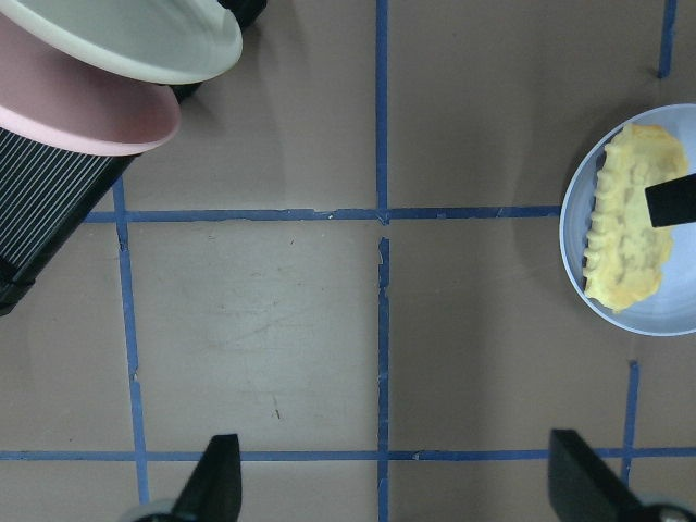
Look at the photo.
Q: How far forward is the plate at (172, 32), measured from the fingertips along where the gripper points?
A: 23.7 cm
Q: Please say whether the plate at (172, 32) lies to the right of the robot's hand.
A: No
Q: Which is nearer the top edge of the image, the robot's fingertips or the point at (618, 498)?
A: The robot's fingertips
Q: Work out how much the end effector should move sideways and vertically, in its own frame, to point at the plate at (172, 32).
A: Left: 14.7 cm, up: 20.3 cm
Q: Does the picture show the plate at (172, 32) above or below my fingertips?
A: Above
